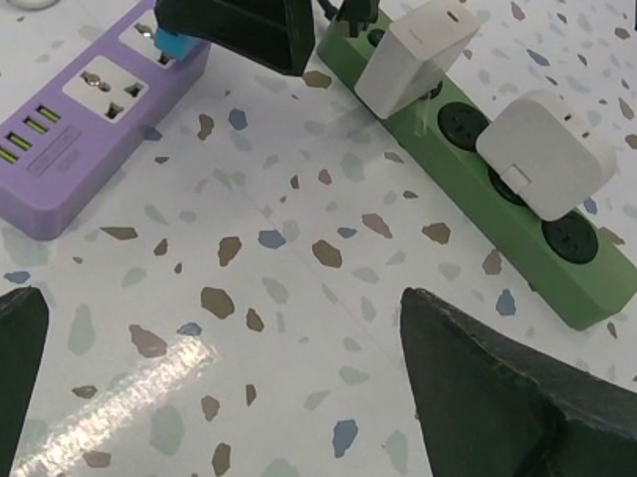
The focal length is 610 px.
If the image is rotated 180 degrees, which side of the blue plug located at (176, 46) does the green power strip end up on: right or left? Left
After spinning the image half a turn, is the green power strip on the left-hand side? Yes
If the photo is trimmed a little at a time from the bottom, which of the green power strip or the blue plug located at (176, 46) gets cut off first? The green power strip
